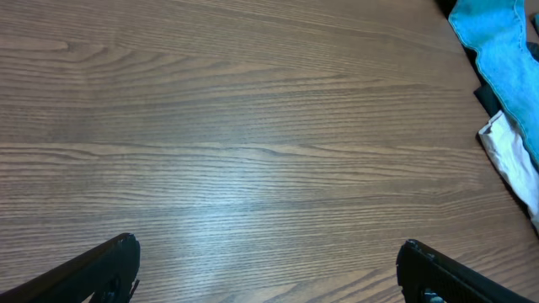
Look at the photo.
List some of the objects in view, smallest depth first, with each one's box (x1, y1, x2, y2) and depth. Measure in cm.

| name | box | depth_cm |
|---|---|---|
| white cloth | [478, 110, 539, 230] | 49.8 |
| black cloth | [474, 42, 539, 117] | 52.6 |
| blue denim cloth | [449, 0, 539, 164] | 57.8 |

